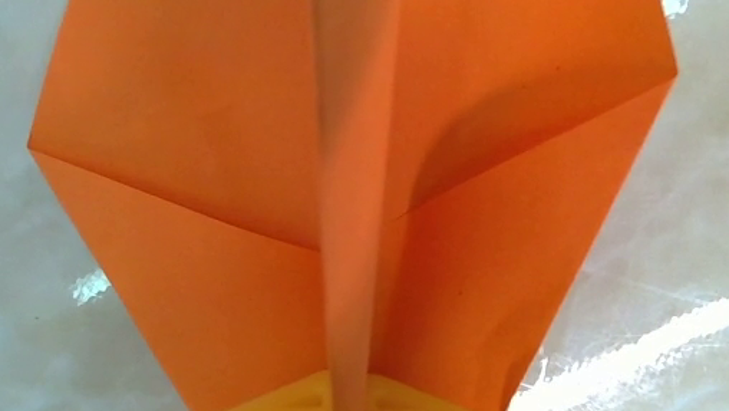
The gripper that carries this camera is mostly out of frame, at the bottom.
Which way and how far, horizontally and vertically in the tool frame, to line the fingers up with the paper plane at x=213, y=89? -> left: 21mm, up: 49mm
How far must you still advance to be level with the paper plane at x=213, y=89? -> 13mm
